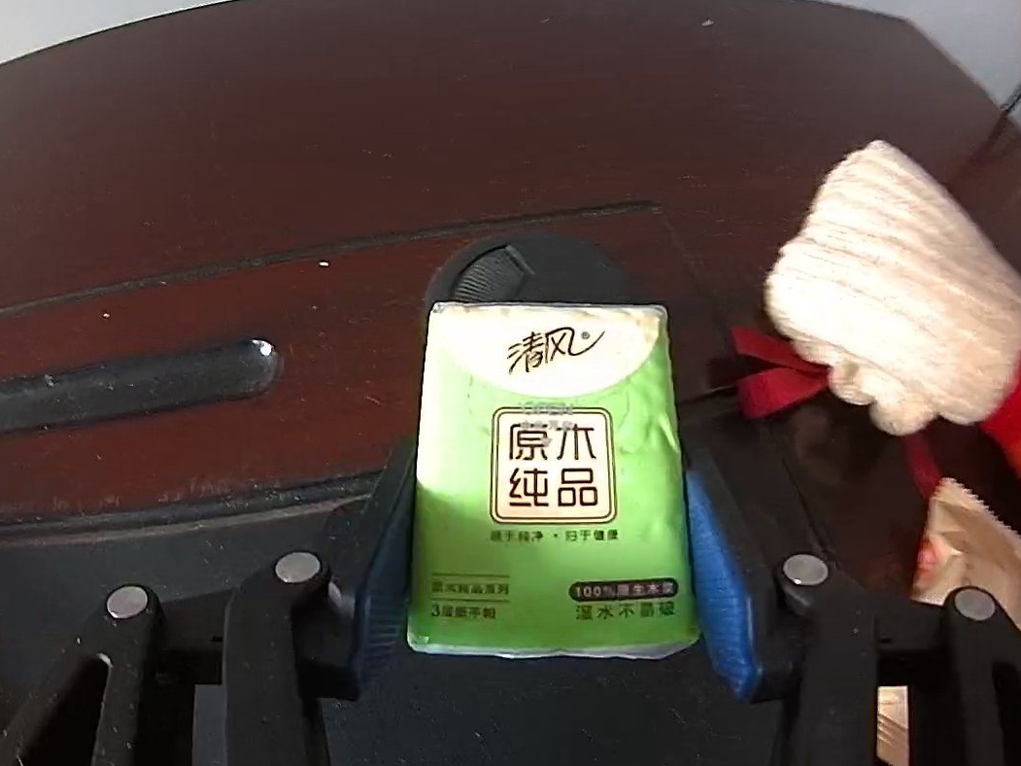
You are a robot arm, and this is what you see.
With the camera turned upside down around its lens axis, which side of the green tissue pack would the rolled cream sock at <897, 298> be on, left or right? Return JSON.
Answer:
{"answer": "left"}
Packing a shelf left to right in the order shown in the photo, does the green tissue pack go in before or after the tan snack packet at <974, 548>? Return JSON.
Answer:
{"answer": "before"}
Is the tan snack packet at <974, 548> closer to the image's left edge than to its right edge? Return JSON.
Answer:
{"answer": "no"}
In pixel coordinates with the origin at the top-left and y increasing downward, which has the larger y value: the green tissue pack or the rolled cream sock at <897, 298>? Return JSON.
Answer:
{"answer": "the green tissue pack"}
